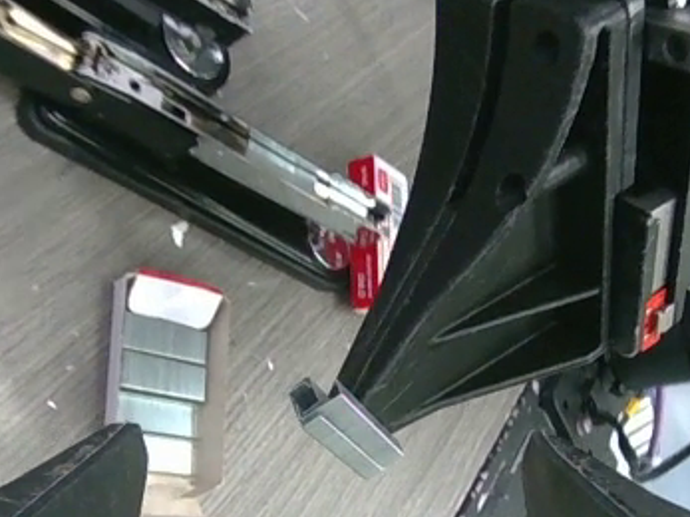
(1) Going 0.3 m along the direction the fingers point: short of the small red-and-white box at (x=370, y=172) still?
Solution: No
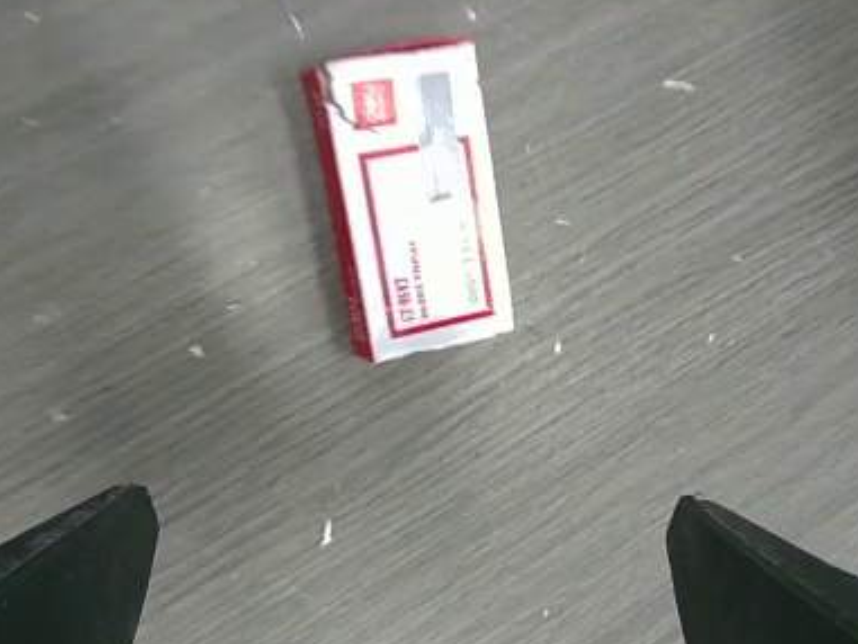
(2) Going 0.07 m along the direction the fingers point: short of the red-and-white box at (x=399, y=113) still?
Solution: Yes
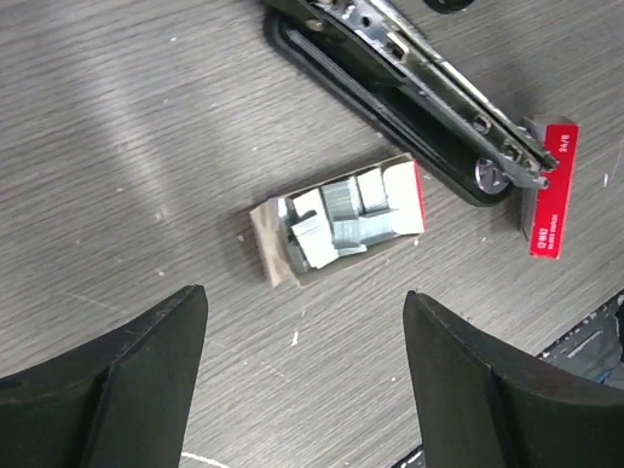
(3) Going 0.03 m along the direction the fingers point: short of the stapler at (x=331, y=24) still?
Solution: Yes
